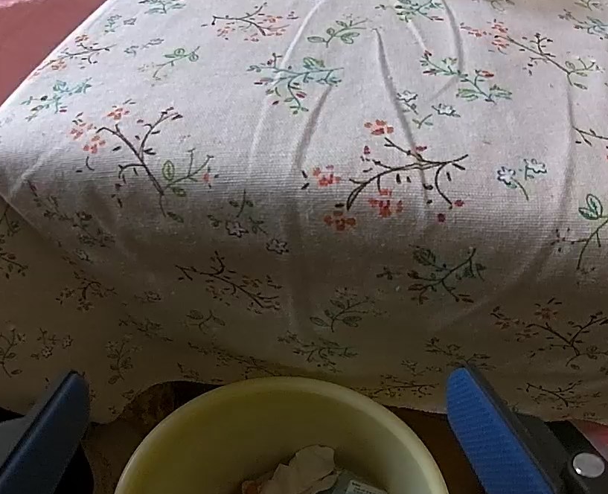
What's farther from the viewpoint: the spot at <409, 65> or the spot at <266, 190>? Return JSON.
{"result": "spot at <409, 65>"}

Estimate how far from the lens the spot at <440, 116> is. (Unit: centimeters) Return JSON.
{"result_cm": 18.0}

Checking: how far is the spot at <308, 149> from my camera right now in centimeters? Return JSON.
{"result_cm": 16.9}

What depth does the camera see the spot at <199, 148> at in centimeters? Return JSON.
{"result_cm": 17.4}

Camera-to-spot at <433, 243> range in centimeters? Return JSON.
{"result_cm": 16.2}

